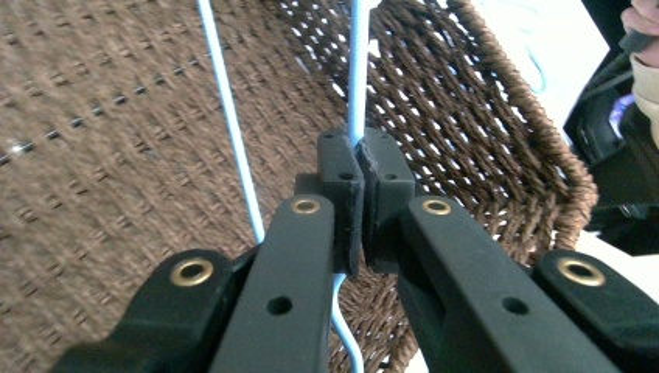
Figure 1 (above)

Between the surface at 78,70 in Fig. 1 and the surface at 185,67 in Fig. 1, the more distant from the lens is the surface at 185,67 in Fig. 1.
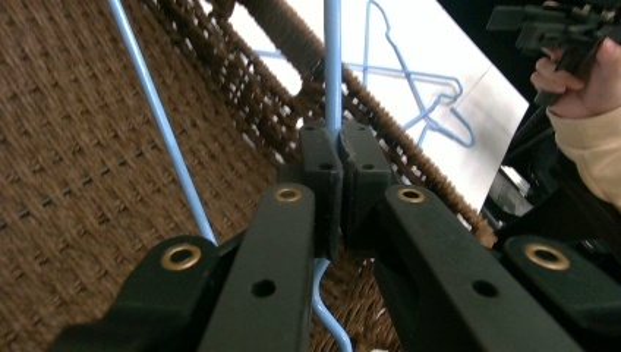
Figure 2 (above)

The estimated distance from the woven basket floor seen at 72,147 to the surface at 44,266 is 76 millimeters.
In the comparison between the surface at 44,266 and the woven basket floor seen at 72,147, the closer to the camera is the surface at 44,266.
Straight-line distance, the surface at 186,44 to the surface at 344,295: 252 millimeters.
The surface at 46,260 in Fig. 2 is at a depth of 177 millimeters.
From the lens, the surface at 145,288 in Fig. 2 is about 54 millimeters away.
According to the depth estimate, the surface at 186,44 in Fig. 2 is 276 millimeters from the camera.
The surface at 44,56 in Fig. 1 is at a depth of 165 millimeters.
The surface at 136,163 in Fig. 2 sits 223 millimeters from the camera.
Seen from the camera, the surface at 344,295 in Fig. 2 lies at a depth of 257 millimeters.
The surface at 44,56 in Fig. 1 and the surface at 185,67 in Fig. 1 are 65 millimeters apart.
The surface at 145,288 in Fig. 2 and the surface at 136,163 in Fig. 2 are 194 millimeters apart.
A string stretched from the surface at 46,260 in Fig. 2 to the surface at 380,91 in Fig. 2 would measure 362 millimeters.
